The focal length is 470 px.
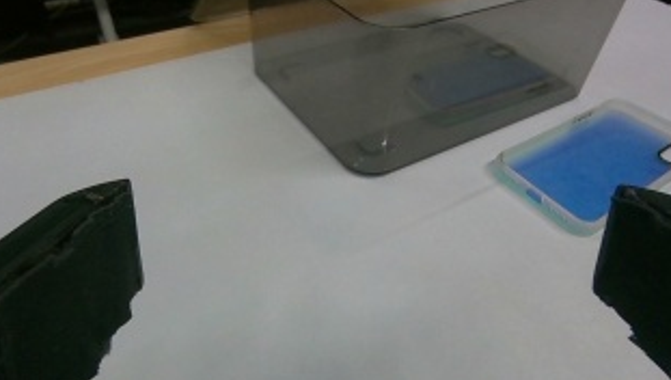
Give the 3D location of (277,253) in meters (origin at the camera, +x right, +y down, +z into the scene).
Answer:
(-0.031, 0.033, 0.247)

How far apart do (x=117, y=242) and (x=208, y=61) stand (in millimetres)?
337

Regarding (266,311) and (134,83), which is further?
(134,83)

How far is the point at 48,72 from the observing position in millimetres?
397

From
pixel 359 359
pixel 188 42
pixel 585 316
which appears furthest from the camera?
pixel 188 42

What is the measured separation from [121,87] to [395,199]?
227mm

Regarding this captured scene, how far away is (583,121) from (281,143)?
0.744 ft

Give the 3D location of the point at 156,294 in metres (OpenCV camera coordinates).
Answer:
(-0.087, 0.051, 0.225)

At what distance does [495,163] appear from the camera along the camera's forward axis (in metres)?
0.313

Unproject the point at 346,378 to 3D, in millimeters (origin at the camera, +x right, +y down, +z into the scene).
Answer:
(4, 81, 202)

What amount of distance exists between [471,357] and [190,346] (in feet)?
0.412

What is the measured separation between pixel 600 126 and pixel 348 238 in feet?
0.738

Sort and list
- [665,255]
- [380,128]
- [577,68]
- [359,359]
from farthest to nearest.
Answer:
[577,68] → [380,128] → [359,359] → [665,255]

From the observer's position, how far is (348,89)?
0.853 feet

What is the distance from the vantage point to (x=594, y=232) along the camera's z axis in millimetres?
273

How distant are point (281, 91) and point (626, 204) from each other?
0.929 ft

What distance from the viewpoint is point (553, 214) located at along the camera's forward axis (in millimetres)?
282

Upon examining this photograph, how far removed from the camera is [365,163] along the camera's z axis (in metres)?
0.288

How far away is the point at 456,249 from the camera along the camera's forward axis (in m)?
0.257

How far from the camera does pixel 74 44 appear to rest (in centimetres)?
166.3

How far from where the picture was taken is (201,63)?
38.3 centimetres

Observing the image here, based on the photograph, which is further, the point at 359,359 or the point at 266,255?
the point at 266,255

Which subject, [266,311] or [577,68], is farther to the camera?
[577,68]
